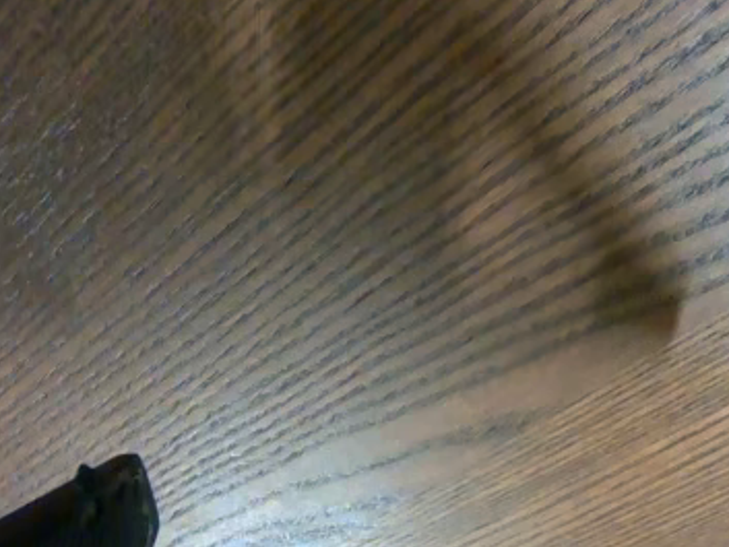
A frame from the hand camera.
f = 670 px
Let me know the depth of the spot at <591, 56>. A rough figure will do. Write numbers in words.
eighty-seven millimetres
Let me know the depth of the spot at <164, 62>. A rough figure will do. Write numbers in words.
one hundred millimetres
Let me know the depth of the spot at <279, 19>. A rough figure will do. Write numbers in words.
ninety-three millimetres
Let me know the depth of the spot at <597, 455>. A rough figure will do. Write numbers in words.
one hundred twenty-six millimetres
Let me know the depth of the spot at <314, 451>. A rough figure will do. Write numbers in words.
one hundred thirty-nine millimetres
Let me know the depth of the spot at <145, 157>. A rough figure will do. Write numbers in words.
one hundred nine millimetres
